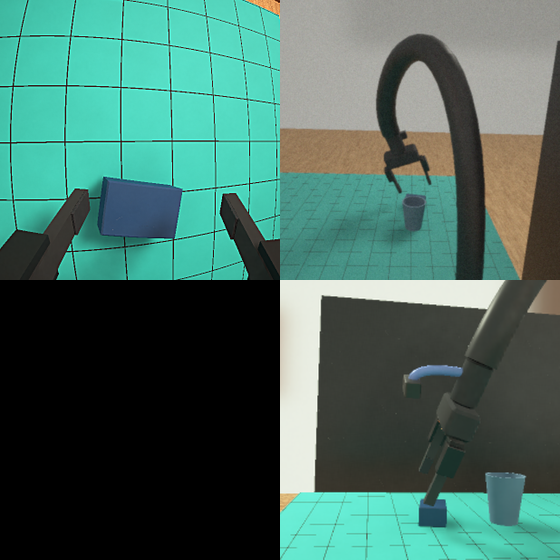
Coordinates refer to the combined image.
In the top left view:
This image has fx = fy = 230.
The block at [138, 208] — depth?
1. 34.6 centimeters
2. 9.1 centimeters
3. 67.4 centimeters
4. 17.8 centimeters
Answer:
4
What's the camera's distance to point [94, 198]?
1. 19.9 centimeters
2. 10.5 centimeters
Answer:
1
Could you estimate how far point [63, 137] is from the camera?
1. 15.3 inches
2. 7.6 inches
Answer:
2
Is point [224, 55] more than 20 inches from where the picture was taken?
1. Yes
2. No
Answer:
2
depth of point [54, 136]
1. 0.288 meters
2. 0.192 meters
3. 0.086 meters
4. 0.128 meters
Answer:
2
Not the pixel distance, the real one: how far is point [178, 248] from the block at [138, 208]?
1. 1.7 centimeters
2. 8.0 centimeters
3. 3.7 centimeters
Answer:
2
